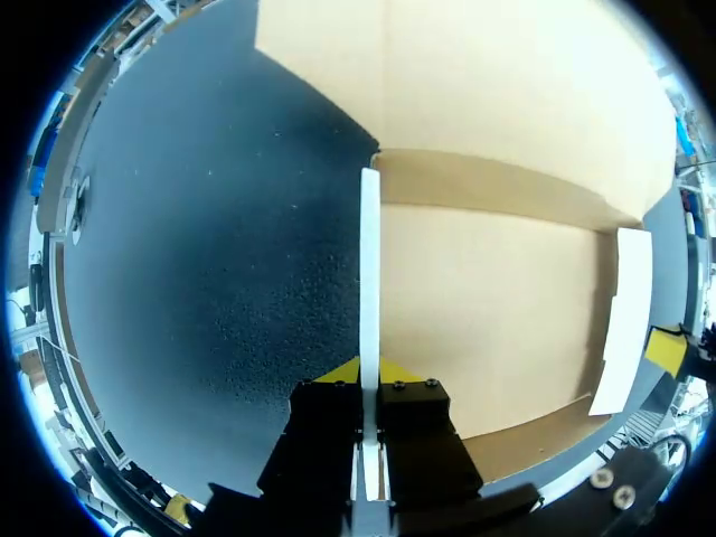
What depth would a depth sensor at the camera report for pixel (316, 236), in centimeters? Answer in a sentence. -> It's roughly 11.3 cm from the lens.
Report the depth value at pixel (548, 191). In centimeters, please. Tell me briefly. -> Looks like 10.5 cm.
How far back from the lens is pixel (350, 303), in centimeters? Tell me briefly. -> About 11.4 cm from the camera.
